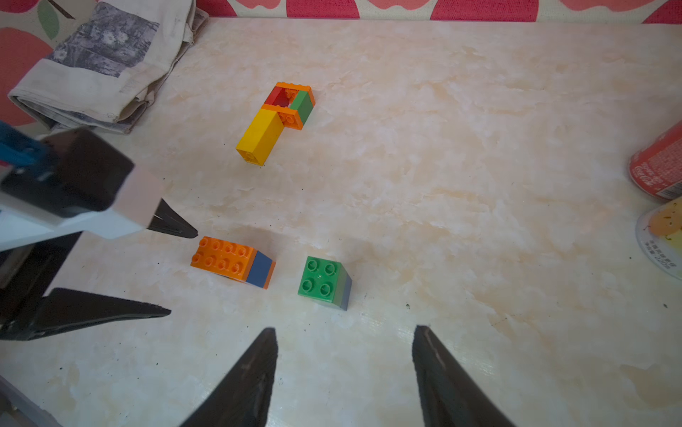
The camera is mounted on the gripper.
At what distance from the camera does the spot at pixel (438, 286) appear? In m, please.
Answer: 0.260 m
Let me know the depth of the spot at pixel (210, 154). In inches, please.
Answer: 15.8 in
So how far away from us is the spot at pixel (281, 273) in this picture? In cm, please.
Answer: 29.4 cm
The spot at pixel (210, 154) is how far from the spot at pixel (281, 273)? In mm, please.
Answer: 243 mm
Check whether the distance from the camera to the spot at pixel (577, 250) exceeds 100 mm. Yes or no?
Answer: yes
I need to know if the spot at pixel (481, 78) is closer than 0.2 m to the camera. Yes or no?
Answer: no
